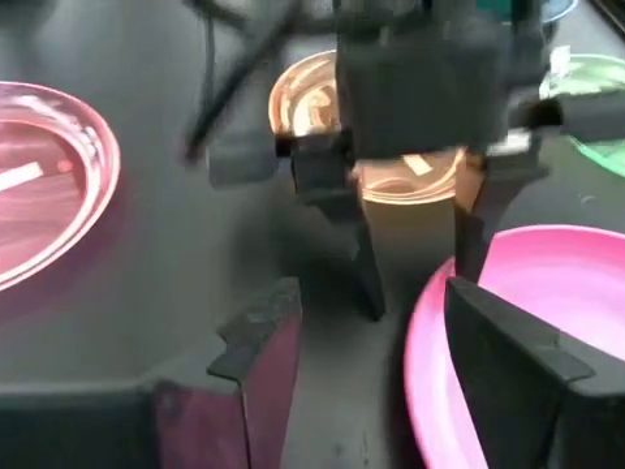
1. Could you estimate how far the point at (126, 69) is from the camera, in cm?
31.0 cm
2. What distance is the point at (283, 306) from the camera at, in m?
0.086 m
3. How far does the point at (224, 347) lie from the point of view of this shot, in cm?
6.9 cm
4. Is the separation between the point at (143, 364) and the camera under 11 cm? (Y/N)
N
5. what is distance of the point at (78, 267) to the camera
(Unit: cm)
22.0 cm
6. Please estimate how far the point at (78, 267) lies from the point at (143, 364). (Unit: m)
0.065 m
